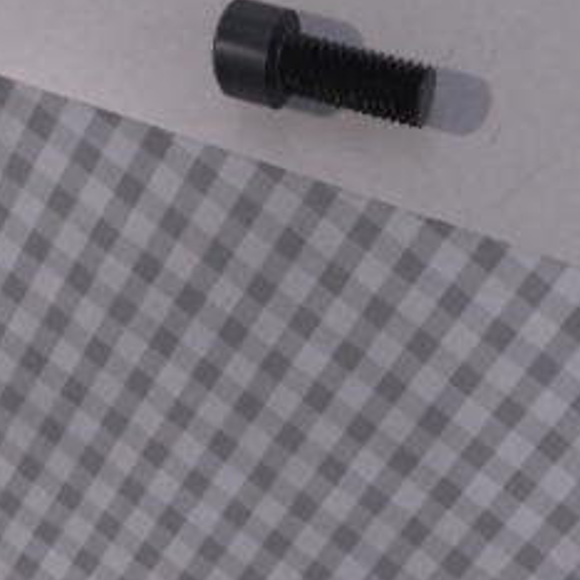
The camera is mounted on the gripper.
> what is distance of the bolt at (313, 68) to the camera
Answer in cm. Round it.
around 24 centimetres
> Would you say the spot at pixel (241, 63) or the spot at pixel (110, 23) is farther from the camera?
the spot at pixel (110, 23)
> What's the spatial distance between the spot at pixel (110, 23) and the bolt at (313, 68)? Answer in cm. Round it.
around 7 centimetres
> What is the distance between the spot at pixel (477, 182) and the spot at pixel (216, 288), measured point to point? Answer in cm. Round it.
around 8 centimetres
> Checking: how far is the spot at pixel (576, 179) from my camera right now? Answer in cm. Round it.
around 24 centimetres
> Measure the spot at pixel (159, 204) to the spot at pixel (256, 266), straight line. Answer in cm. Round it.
around 3 centimetres
